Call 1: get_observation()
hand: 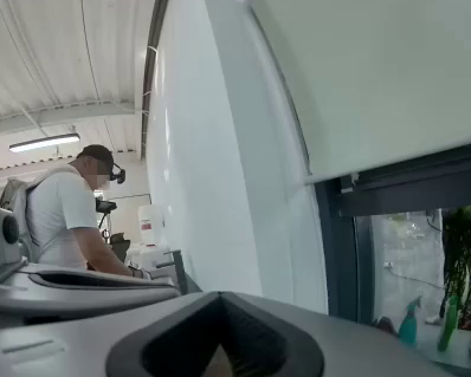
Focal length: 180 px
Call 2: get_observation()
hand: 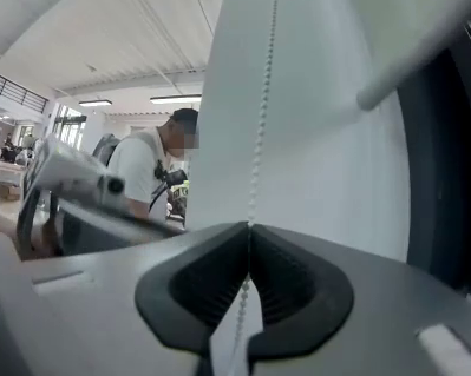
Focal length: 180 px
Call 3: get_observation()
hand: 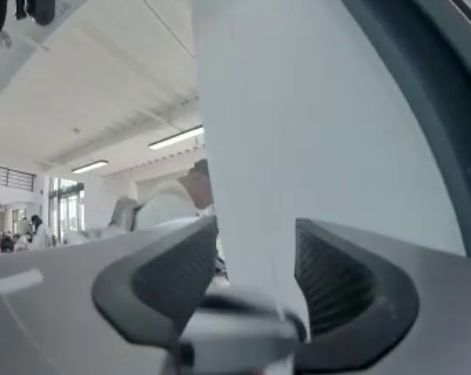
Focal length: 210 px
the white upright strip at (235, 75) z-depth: 228 millimeters
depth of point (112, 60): 1890 millimeters
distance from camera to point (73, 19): 1164 millimeters
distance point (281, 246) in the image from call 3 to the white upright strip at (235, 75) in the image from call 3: 200 millimeters
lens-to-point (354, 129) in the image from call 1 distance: 330 millimeters
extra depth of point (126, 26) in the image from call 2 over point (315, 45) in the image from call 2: 1403 millimeters
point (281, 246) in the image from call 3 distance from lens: 203 millimeters
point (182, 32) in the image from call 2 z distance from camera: 1718 millimeters
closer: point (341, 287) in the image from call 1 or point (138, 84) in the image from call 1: point (341, 287) in the image from call 1
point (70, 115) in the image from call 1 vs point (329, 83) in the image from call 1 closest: point (329, 83) in the image from call 1
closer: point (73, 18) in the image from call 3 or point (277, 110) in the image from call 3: point (277, 110) in the image from call 3
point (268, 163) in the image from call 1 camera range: 406 millimeters
